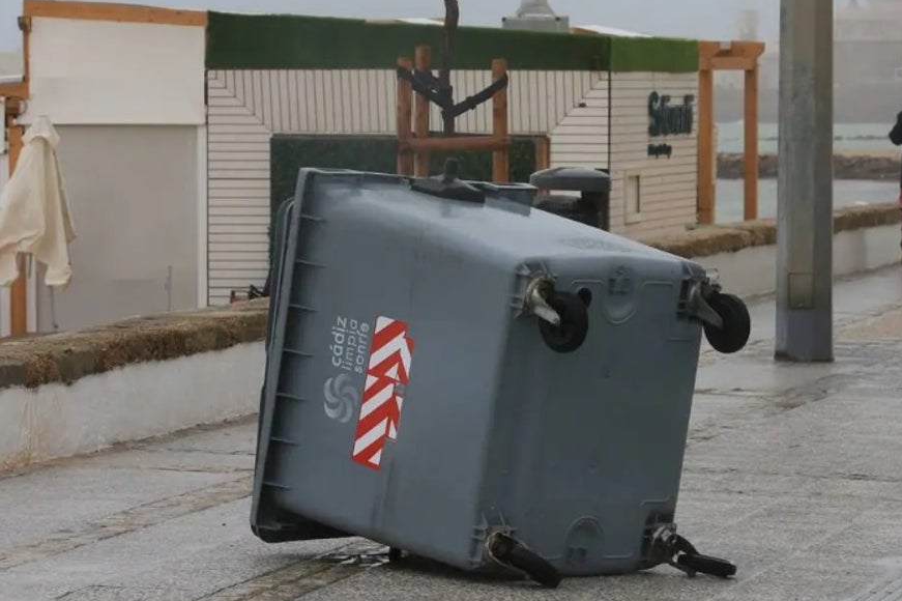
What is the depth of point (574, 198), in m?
13.000
